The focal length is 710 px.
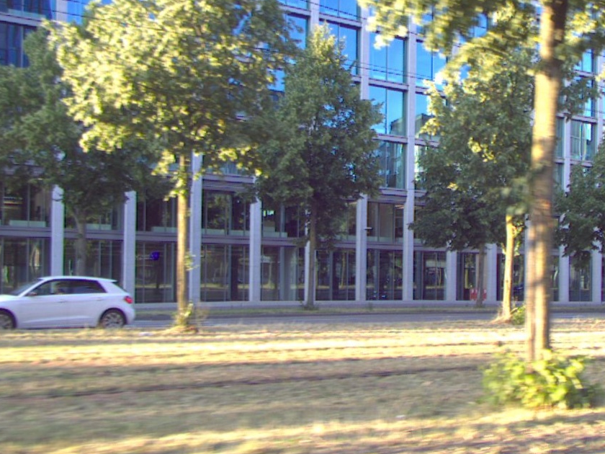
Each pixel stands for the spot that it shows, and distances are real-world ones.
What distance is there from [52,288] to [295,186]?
14065mm

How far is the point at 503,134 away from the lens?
21.8 m

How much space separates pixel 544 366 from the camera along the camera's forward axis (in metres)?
6.75

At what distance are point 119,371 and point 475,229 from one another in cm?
2976

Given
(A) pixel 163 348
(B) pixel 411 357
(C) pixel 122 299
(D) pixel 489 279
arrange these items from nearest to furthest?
(B) pixel 411 357, (A) pixel 163 348, (C) pixel 122 299, (D) pixel 489 279

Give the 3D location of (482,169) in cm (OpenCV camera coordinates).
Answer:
(538, -164, 2102)

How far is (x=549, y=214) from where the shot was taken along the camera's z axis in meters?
6.93

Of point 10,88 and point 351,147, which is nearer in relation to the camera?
point 10,88

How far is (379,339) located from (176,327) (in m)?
4.97

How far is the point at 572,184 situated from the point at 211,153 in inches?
1202

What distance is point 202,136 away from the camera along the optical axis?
16.5 meters

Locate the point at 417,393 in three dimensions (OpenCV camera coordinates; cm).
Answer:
(129, 179, 782)

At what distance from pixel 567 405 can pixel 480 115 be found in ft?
51.5

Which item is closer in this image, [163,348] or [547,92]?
[547,92]

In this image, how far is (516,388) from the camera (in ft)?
21.9

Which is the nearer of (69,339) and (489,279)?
(69,339)

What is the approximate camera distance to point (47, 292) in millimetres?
17125

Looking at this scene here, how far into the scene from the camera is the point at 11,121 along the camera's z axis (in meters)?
29.3

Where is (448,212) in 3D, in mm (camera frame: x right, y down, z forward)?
(7394, -692, 35574)

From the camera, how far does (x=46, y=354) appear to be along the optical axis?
432 inches

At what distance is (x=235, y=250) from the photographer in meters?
46.0

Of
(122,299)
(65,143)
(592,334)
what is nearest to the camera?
(592,334)

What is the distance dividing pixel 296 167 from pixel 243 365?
67.5 feet
